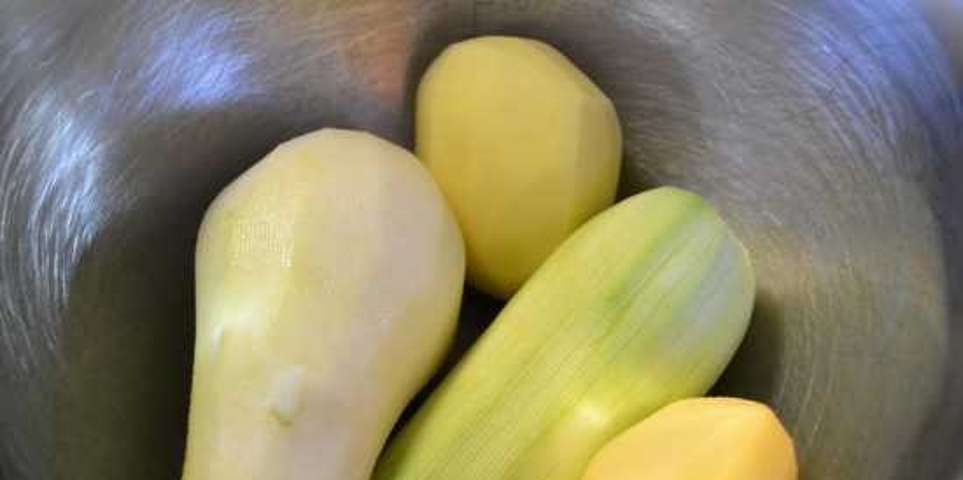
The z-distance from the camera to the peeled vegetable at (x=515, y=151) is 0.506 metres.
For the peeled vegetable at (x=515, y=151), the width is 0.058 metres.
